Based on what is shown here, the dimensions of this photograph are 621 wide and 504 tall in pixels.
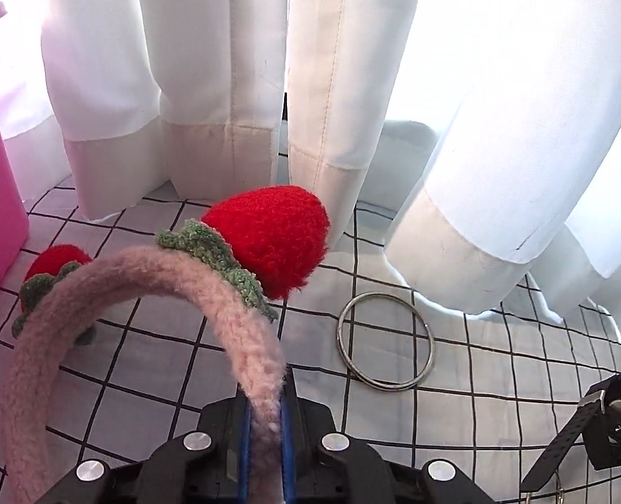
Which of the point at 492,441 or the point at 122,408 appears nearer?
the point at 122,408

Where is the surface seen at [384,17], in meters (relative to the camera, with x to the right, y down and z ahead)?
(0.041, -0.119, 0.144)

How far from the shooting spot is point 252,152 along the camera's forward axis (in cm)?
24.7

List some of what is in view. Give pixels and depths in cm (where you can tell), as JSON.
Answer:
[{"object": "curtain", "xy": [221, 54], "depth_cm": 19.0}, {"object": "strawberry headband", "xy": [198, 279], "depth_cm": 12.3}, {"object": "big knitted strawberry", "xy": [268, 237], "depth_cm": 14.9}, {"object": "big metal bangle", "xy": [384, 342]}]

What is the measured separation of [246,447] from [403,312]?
0.634 feet

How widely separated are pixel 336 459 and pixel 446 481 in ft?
0.087

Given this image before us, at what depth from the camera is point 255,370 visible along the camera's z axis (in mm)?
103

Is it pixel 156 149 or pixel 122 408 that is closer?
pixel 122 408

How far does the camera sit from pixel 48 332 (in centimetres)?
12.4

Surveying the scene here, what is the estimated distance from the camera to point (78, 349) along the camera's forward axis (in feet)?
0.573

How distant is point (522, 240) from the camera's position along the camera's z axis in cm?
18.7

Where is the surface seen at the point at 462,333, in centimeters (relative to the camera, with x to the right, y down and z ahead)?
(12.1, 6.0, 24.7)

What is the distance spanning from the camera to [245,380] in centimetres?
10.2

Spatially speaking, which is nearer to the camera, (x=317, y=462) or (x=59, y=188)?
(x=317, y=462)

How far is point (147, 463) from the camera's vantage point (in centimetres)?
6.0

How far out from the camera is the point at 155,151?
0.247m

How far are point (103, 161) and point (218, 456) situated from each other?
22.9 centimetres

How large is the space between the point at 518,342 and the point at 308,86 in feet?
0.847
